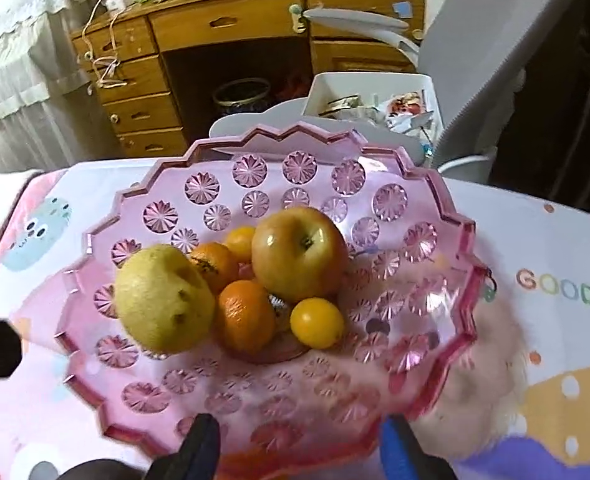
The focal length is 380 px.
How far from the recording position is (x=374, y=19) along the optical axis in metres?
0.743

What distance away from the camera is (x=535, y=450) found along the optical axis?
7.20 inches

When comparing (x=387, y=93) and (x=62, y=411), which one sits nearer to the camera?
(x=62, y=411)

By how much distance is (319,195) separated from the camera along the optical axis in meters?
0.313

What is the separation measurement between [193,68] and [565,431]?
1463 mm

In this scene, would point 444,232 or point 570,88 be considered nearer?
point 444,232

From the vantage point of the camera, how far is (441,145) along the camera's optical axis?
448 mm

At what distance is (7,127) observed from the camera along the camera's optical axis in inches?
49.96

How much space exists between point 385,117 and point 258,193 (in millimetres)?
514

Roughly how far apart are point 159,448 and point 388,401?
0.114 m

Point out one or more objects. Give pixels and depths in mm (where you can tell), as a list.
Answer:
- yellow pear (164, 299): 207 mm
- grey chair (504, 19)
- pink scalloped fruit bowl (149, 393): 200 mm
- apple (300, 254): 240 mm
- wooden desk (236, 25): 990 mm
- cloth-covered table (548, 393): 207 mm

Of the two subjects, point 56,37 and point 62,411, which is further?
point 56,37

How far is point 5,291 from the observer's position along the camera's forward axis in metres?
0.339

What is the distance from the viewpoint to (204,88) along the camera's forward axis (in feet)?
4.592

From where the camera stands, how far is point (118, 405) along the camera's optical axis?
0.178 metres

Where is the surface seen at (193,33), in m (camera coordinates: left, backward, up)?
(0.305, -1.030, 0.654)

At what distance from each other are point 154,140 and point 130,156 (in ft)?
0.538

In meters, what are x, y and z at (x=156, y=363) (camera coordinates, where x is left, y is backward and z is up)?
(0.091, -0.228, -0.078)
